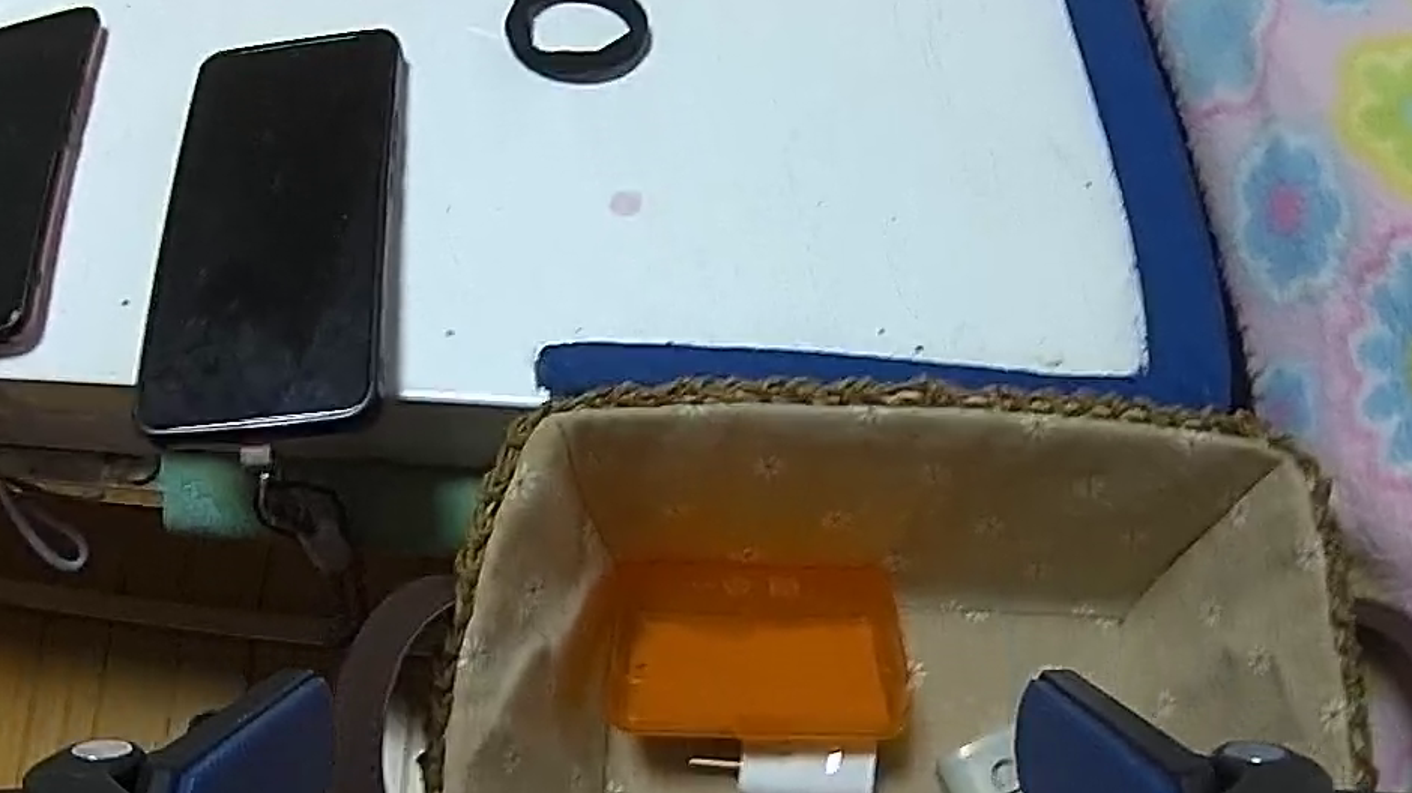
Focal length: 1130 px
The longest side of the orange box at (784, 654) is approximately 88 millimeters.
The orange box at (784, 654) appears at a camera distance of 331 millimeters.
